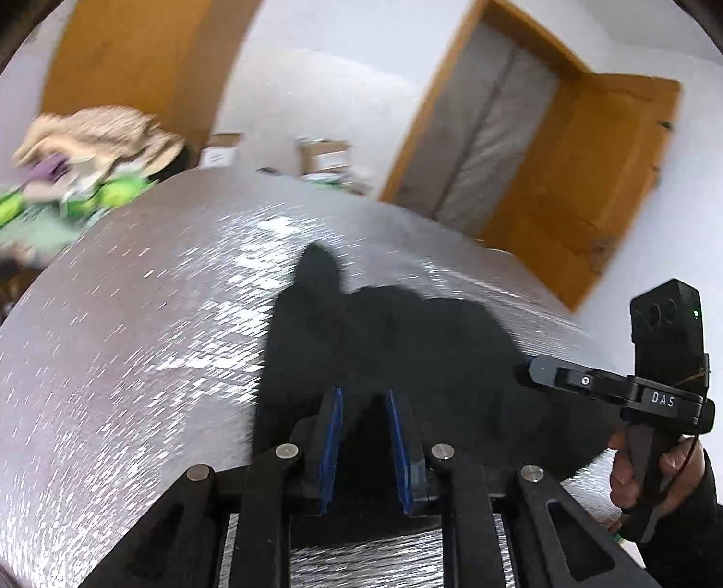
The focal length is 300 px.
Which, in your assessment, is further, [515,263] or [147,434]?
[515,263]

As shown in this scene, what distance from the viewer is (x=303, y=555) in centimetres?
9.8

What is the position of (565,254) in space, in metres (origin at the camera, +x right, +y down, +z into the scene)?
(0.956, -0.206, 1.144)

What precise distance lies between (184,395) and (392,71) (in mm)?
1539

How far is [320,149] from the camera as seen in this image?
48.71 inches

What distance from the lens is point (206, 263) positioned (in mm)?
260

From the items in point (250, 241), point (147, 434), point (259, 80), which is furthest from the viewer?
point (259, 80)

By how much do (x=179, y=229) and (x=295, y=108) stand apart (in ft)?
4.088

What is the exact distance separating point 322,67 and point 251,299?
54.98 inches

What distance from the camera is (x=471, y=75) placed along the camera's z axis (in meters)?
1.347

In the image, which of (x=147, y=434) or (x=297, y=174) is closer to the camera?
(x=147, y=434)

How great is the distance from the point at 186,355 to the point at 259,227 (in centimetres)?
22.6

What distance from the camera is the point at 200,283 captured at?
9.25 inches

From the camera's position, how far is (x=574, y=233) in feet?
3.625

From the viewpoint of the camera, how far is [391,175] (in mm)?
1447

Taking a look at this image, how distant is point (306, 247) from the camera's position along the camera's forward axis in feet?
1.151

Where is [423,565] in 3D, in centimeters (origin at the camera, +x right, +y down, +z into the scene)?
(3.3, 14.6, 10.6)

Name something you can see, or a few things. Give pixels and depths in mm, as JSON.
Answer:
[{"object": "open wooden door", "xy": [600, 180], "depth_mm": 965}]
